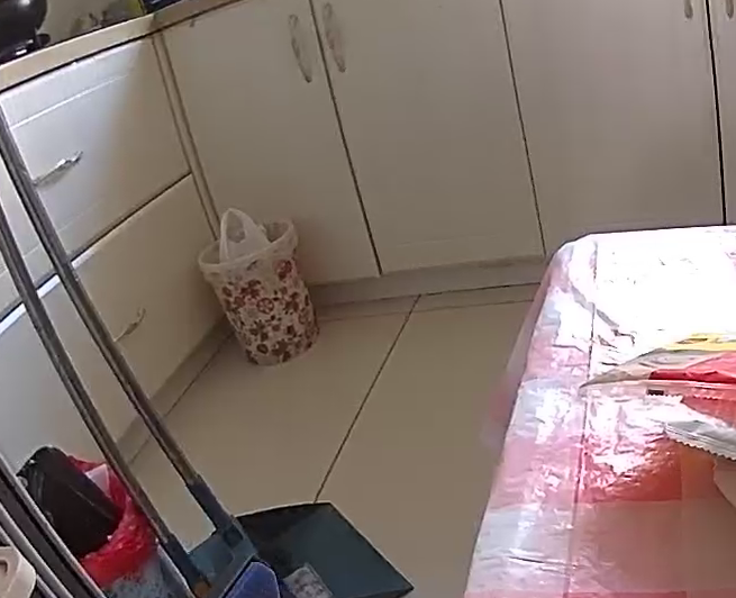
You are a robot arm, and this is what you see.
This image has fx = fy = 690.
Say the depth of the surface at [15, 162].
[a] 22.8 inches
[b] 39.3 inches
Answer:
a
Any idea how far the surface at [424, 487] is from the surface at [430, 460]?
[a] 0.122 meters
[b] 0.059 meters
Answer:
b
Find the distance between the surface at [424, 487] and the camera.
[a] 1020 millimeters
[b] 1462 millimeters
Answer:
a
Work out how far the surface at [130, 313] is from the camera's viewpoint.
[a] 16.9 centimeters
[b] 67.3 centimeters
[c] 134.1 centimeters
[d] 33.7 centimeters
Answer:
c
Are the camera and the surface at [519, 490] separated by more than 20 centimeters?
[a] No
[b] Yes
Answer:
b
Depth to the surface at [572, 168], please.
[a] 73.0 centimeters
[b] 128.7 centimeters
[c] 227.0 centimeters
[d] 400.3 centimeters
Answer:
b
